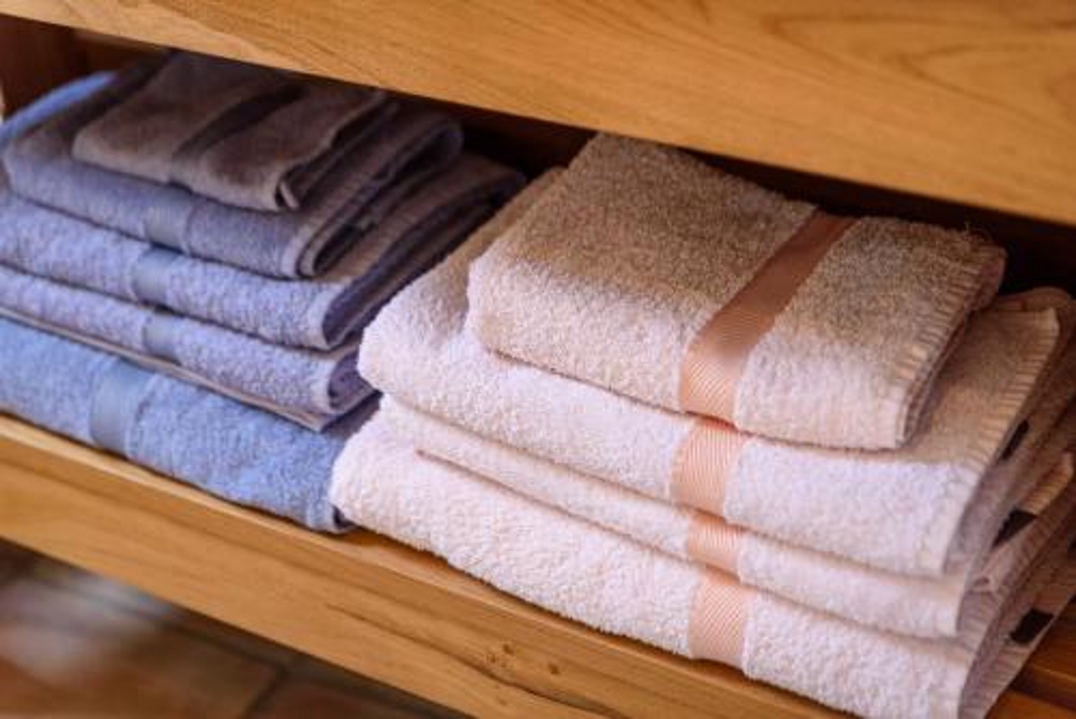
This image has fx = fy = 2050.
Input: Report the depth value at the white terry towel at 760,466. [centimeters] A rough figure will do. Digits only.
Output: 86
